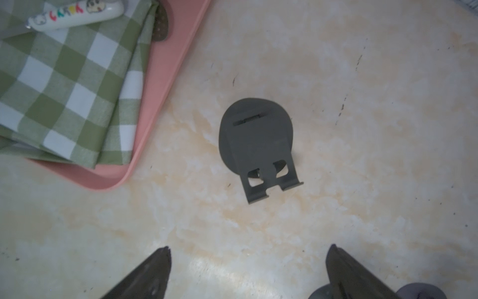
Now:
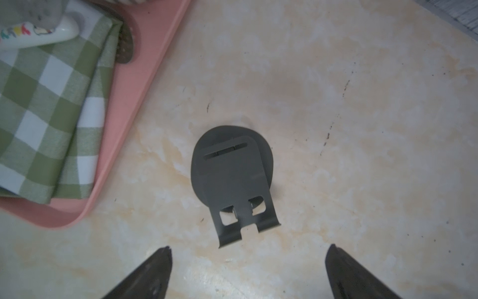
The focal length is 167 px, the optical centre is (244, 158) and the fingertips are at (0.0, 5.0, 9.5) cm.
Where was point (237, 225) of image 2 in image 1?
[263, 186]
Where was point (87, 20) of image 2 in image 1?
[130, 0]
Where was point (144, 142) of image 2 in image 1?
[176, 114]
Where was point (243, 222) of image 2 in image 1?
[268, 183]
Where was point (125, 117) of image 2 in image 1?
[162, 90]
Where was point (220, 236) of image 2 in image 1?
[247, 195]
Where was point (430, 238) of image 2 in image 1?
[436, 201]
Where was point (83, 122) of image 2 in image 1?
[124, 93]
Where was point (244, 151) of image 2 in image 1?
[268, 118]
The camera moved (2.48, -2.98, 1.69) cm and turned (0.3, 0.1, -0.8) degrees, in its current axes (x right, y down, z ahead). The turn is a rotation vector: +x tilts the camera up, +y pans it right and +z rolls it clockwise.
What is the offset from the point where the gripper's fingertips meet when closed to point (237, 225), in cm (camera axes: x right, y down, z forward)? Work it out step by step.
In image 1: (263, 186)
Lens distortion: small
Without the rotation = (263, 186) rotated by (-0.3, -0.1, 0.8) degrees = (262, 187)
Parallax in y = 187 - 225 = -38 px
Pixels from centre = 187 - 158 = 29 px
Depth = (focal length * move down - pixels from centre * move ahead) / parallax = (167 * (-2.98) - 29 * 1.69) / (-38) = (-497.66 - 49.01) / (-38) = -546.67 / (-38) = 14.4 cm
Right of the camera: about -0.6 cm
Down from the camera: about 5.4 cm
From the fingertips = (right, down, depth) - fingertips = (-0.6, 5.4, 14.4) - (0.0, 5.0, 9.5) = (-0.6, 0.4, 4.9) cm
Between the fingers? no
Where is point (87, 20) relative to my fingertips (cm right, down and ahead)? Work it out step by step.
In image 1: (130, 0)
Lens distortion: small
Without the rotation = (130, 0) rotated by (-0.3, -0.1, 0.8) degrees = (132, 0)
Parallax in x = 132 - 87 = 45 px
Pixels from centre = 132 - 244 = -112 px
Depth = (focal length * move right - pixels from centre * move ahead) / parallax = (167 * 2.48 - (-112) * 1.69) / 45 = (414.16 - (-189.28)) / 45 = 603.44 / 45 = 13.4 cm
Right of the camera: about -12.6 cm
Down from the camera: about -10.3 cm
From the fingertips = (right, down, depth) - fingertips = (-12.6, -10.3, 13.4) - (0.0, 5.0, 9.5) = (-12.6, -15.3, 3.9) cm
Between the fingers? no
